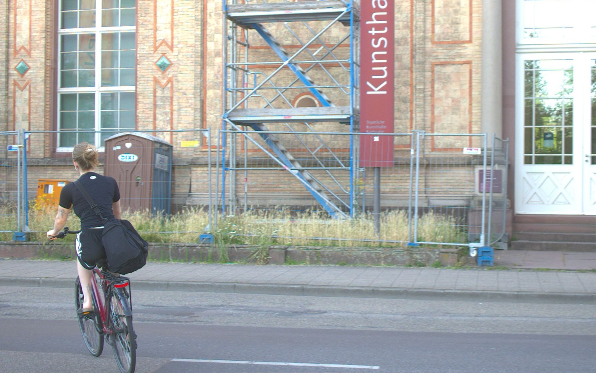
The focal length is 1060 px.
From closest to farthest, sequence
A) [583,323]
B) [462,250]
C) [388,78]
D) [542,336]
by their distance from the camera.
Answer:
[542,336] < [583,323] < [462,250] < [388,78]

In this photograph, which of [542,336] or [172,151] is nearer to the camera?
[542,336]

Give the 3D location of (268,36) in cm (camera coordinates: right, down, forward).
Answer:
(-58, -308, 2259)

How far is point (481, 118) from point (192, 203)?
263 inches

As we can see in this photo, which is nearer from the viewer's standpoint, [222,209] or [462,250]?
[462,250]

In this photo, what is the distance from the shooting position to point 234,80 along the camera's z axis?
22774 mm

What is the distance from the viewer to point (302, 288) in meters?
15.2

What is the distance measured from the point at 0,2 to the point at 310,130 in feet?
27.8

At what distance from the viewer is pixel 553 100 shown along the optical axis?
70.9 ft

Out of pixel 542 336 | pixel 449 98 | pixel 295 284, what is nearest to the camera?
pixel 542 336

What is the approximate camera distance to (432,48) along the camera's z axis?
21.8 meters

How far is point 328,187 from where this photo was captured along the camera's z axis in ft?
72.3

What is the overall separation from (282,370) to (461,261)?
9298 millimetres

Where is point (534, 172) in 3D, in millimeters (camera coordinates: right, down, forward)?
(4848, -213, 21635)

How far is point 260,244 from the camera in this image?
60.0 feet

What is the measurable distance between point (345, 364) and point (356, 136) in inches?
530

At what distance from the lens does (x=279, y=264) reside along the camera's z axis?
17928 mm

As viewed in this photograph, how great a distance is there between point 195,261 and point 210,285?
2841 mm

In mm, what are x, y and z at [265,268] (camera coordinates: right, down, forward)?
(-501, 1400, 17603)

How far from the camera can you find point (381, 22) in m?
18.6

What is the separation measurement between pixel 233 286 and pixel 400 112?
25.0 ft

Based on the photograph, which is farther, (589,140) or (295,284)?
(589,140)

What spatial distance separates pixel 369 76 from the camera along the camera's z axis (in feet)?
69.2
